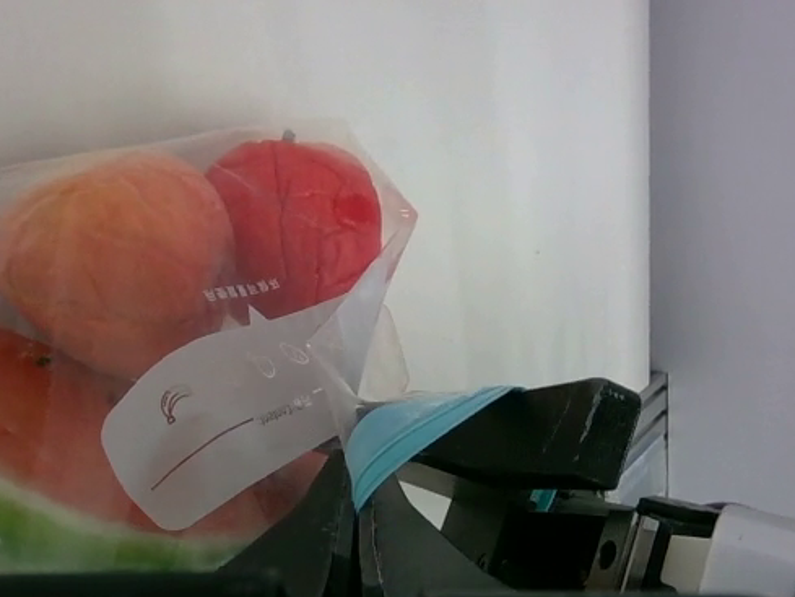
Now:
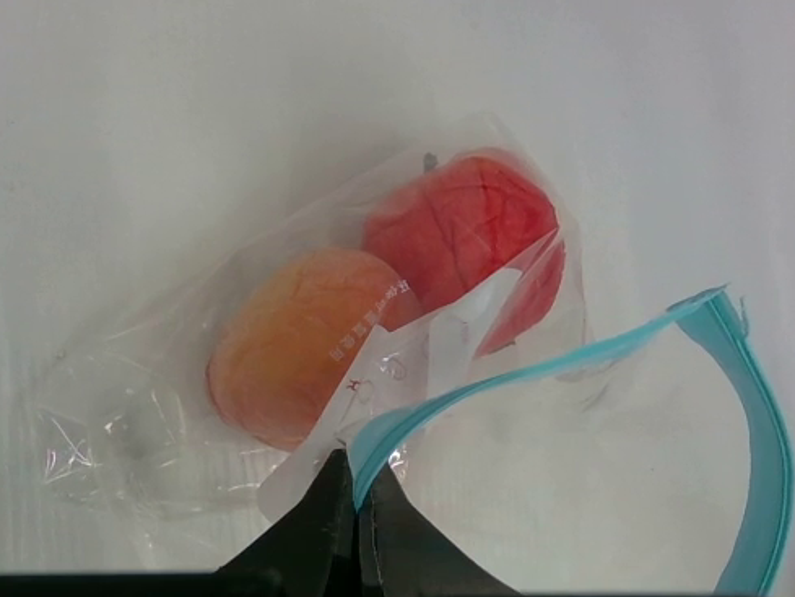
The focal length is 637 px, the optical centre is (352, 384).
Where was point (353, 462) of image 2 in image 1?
on the gripper
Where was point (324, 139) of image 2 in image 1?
out of view
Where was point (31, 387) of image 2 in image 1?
out of view
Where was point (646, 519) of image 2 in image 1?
hidden
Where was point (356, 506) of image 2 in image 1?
on the gripper
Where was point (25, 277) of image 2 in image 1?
out of view
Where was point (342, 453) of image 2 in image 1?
on the gripper
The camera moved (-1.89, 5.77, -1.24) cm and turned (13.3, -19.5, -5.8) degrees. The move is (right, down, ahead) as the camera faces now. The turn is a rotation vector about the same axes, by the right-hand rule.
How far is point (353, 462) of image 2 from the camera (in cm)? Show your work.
In image 1: it moves with the camera, so can't triangulate
Estimated depth ≈ 13.3 cm
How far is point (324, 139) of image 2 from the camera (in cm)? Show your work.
In image 1: out of view, so can't triangulate
Estimated depth ≈ 23.5 cm
